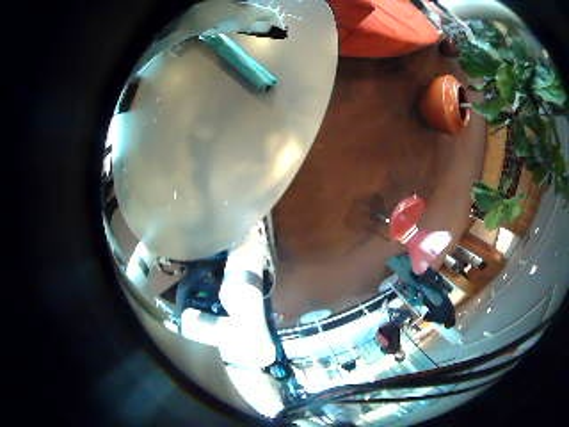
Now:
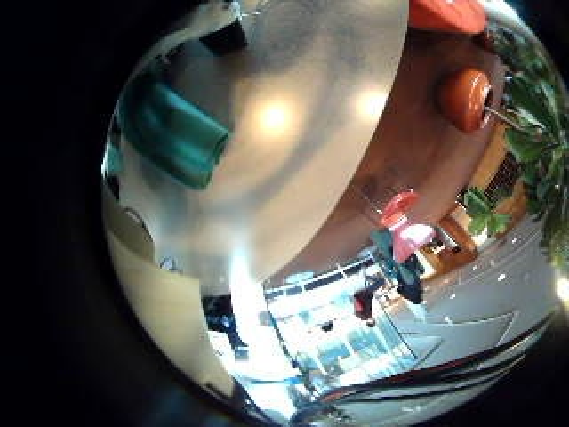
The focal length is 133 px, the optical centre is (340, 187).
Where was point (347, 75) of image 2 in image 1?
[315, 70]
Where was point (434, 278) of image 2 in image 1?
[466, 301]
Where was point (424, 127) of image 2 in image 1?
[414, 141]
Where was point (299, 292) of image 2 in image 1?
[316, 333]
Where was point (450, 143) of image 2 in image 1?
[446, 153]
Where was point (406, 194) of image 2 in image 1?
[411, 201]
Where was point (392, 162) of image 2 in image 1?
[392, 179]
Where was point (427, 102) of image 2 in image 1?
[411, 119]
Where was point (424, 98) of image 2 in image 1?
[407, 116]
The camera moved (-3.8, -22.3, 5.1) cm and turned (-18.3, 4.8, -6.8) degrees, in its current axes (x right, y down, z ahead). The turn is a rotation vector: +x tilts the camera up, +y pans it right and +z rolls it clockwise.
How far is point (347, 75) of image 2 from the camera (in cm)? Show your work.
Same point in image 1: (315, 70)
Lens distortion: too large to triangulate
Depth by eye ≈ 7.0 cm
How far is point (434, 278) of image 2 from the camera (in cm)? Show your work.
Same point in image 1: (466, 301)
Lens distortion: too large to triangulate
Depth by eye ≈ 426.7 cm
